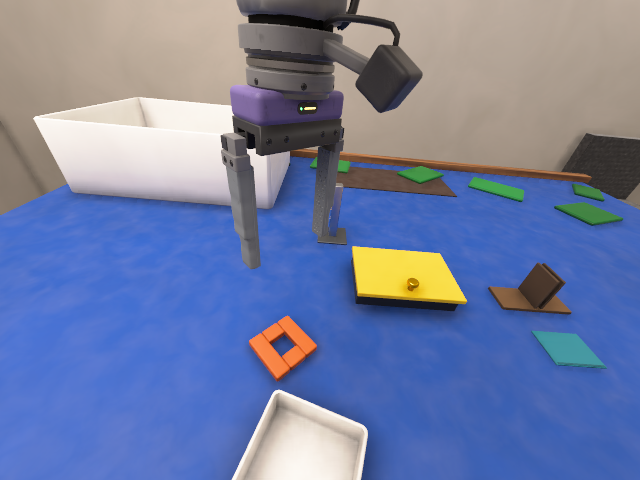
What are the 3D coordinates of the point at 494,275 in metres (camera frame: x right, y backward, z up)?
(0.379, -0.547, -0.077)

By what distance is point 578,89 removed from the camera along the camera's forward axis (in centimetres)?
131.3

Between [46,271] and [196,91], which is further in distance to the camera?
[196,91]

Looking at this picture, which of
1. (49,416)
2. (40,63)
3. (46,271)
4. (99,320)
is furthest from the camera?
(40,63)

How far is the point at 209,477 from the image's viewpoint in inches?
9.98

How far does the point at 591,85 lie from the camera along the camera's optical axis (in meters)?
1.302

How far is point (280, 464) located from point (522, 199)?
3.406 ft

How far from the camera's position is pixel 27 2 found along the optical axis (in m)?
1.176

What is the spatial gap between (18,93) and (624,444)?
2547 millimetres

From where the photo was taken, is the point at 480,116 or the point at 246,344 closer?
the point at 246,344

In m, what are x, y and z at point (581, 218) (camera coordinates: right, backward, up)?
(0.827, -0.797, 0.068)

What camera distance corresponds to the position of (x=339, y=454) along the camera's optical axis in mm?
273

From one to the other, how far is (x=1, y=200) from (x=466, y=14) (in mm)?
2737

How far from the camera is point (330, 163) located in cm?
24.5

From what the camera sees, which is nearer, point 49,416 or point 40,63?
point 49,416

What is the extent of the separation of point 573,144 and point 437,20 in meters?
1.083

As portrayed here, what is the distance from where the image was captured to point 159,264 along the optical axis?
0.493m

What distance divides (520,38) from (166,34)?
1706 mm

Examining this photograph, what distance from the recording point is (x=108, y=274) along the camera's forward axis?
46.1 centimetres

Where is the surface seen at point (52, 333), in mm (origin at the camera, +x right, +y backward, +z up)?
(-384, -362, -134)

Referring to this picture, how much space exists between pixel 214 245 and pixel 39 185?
81.95 inches

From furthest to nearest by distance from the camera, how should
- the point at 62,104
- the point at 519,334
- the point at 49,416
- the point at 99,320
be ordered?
1. the point at 62,104
2. the point at 519,334
3. the point at 99,320
4. the point at 49,416

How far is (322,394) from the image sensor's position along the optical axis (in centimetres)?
32.5
